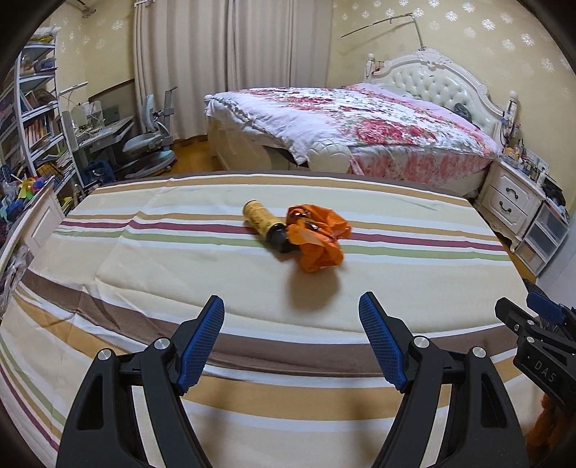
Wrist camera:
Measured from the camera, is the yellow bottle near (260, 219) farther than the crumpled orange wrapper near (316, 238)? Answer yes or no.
Yes.

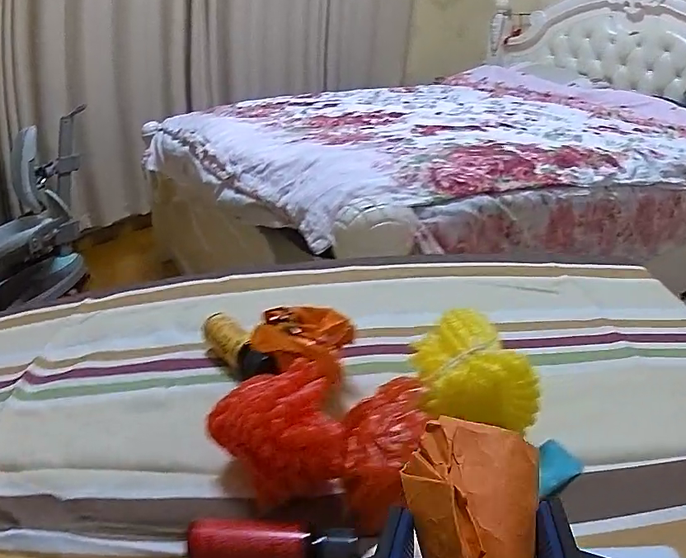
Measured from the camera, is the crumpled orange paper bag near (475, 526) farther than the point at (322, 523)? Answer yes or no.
No.

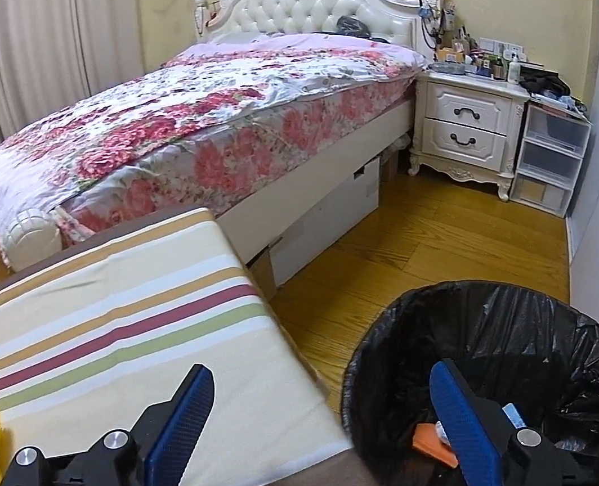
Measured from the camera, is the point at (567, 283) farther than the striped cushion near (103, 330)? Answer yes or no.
Yes.

